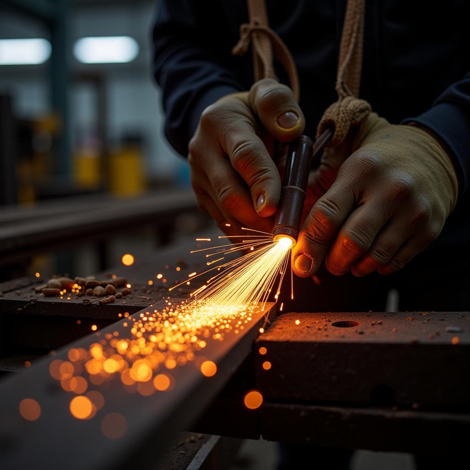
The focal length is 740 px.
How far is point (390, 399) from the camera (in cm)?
47.1
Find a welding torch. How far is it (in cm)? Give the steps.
Pixel: (297, 183)
Edges: (280, 238), (327, 128)
Apparent size = √((327 − 280)² + (238 − 128)²) = 120 px
Physical size ≈ 9.1 cm
Depth = focal length × physical size / apparent size = 740 × 9.1 / 120 = 56.1 cm
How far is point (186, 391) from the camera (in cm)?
39.8
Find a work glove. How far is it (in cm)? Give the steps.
Pixel: (377, 200)
Edges: (304, 276), (436, 137)
Apparent size = √((436 − 304)² + (276 − 137)²) = 192 px
Physical size ≈ 14.5 cm
Depth = focal length × physical size / apparent size = 740 × 14.5 / 192 = 55.9 cm
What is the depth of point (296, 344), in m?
0.466
